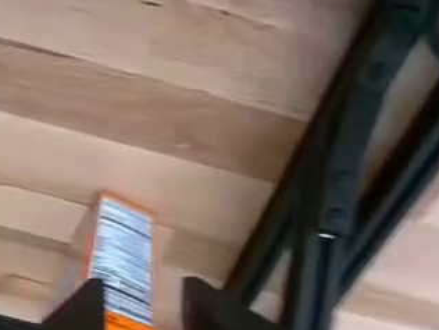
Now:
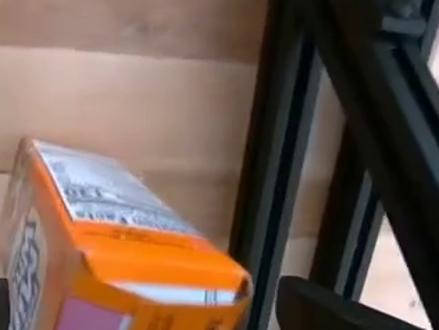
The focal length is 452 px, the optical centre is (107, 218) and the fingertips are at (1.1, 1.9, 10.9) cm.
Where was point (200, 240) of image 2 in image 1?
[144, 324]
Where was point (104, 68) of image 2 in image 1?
[165, 164]
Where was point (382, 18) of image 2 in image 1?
[320, 223]
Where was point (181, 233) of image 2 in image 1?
[136, 318]
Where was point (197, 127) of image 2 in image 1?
[219, 211]
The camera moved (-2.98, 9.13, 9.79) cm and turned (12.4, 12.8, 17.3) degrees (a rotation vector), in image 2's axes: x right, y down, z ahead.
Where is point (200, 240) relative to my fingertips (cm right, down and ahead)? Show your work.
Match in image 1: (144, 324)
Lens distortion: small
Corrected for the turn = (144, 324) rotated by (-12.4, -12.8, -17.3) degrees = (91, 431)
Shift in y = 431 - 240 = 191 px
Pixels from centre = 431 - 218 = 213 px
Depth = (focal length · move down - pixels from centre · move ahead) / shift = (452 · 9.13 - 213 · 9.79) / 191 = (4126.76 - 2085.27) / 191 = 2041.49 / 191 = 10.7 cm
Right of the camera = (x - centre x) · depth / focal length = (200 - 107) · 10.7 / 452 = 2.2 cm
Down from the camera = (y - centre y) · depth / focal length = (240 - 218) · 10.7 / 452 = 0.5 cm
From the fingertips = (right, down, depth) - fingertips = (2.2, 0.5, 10.7) - (1.1, 1.9, 10.9) = (1.1, -1.4, -0.2) cm
Between the fingers? maybe
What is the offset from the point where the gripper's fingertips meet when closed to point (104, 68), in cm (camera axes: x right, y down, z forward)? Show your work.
Match in image 1: (165, 164)
Lens distortion: small
Corrected for the turn = (165, 164) rotated by (-12.4, -12.8, -17.3) degrees = (61, 262)
Shift in y = 262 - 68 = 194 px
Pixels from centre = 262 - 218 = 44 px
Depth = (focal length · move down - pixels from centre · move ahead) / shift = (452 · 9.13 - 44 · 9.79) / 194 = (4126.76 - 430.76) / 194 = 3696 / 194 = 19.1 cm
Right of the camera = (x - centre x) · depth / focal length = (104 - 107) · 19.1 / 452 = -0.1 cm
Down from the camera = (y - centre y) · depth / focal length = (68 - 218) · 19.1 / 452 = -6.3 cm
From the fingertips = (right, down, depth) - fingertips = (-0.1, -6.3, 19.1) - (1.1, 1.9, 10.9) = (-1.2, -8.2, 8.2) cm
Between the fingers? no
